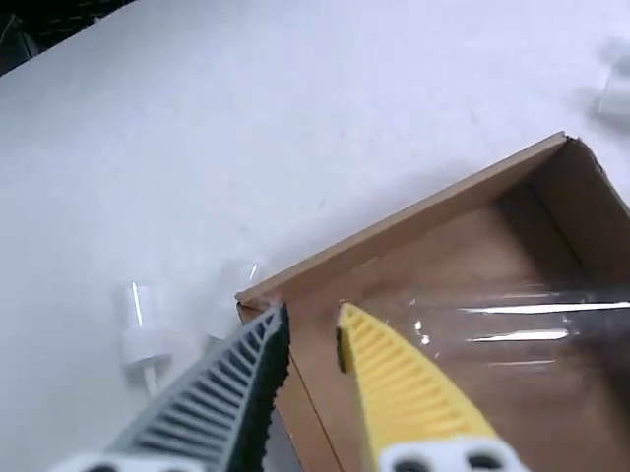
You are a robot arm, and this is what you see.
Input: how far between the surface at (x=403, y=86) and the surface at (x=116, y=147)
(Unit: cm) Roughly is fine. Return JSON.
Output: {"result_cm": 15}
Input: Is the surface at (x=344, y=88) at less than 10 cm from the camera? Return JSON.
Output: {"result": false}
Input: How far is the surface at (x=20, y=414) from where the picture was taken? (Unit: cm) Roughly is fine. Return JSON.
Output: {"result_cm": 23}
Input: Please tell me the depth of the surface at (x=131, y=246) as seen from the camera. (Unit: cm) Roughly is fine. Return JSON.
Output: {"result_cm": 23}
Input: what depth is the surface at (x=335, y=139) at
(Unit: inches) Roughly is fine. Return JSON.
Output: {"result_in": 9}
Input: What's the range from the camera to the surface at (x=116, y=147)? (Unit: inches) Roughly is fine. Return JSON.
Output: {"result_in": 9}
